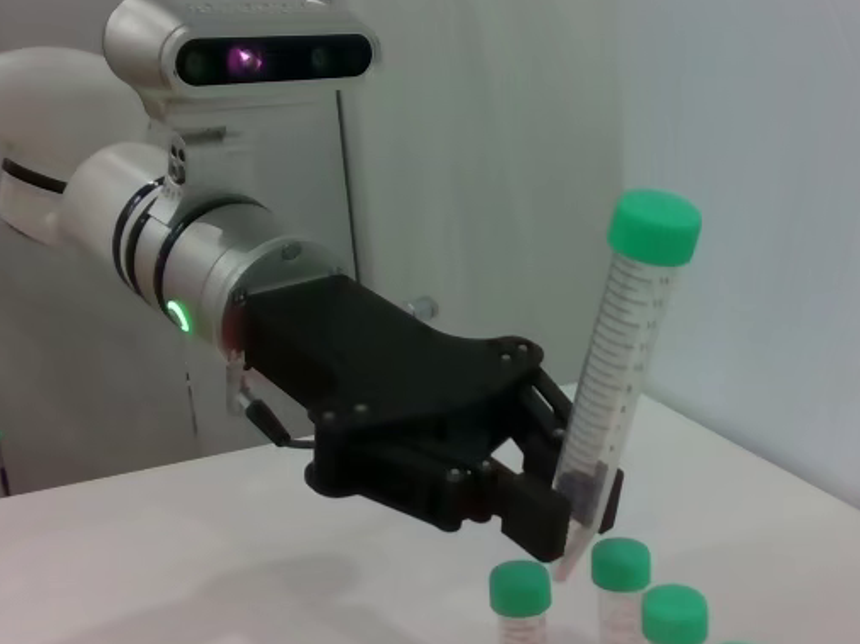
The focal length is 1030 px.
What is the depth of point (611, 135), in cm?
129.1
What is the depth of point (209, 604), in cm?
58.9
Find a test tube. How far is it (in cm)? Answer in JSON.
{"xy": [675, 610], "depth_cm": 31.0}
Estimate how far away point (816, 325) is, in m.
0.704
